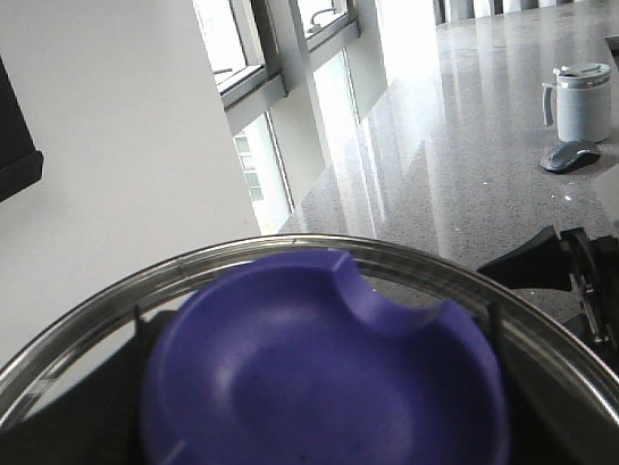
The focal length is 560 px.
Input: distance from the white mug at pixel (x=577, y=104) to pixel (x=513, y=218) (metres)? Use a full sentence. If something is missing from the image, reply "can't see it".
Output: Measured in 3D, the distance from the white mug at pixel (x=577, y=104) to pixel (x=513, y=218) is 0.293 m.
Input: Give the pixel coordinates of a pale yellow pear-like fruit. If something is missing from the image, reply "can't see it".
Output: can't see it
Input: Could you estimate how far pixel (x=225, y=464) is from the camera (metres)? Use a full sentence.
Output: In this image, the depth of pixel (x=225, y=464) is roughly 0.090 m.
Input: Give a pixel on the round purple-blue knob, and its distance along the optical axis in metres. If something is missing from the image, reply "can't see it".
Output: (x=323, y=381), 0.104 m
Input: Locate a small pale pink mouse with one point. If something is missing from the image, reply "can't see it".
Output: can't see it
